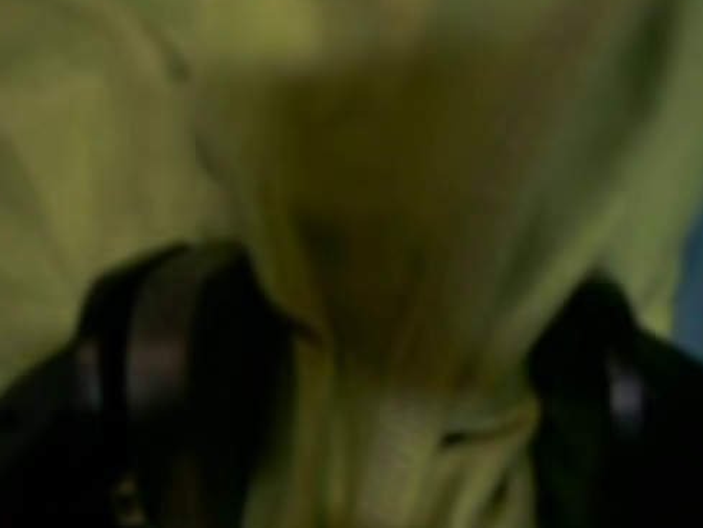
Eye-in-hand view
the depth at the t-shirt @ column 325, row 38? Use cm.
In camera coordinates, the t-shirt @ column 325, row 38 has a depth of 9.5cm.
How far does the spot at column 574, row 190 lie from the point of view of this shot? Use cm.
From the lens, the spot at column 574, row 190 is about 8.6cm away.
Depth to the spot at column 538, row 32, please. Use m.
From the lens, the spot at column 538, row 32 is about 0.086m away.
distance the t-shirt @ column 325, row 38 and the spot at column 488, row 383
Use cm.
The estimated distance from the spot at column 488, row 383 to the t-shirt @ column 325, row 38 is 4.4cm.
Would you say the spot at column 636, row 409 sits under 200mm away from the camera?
Yes
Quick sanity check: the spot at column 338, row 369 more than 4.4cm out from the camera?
Yes
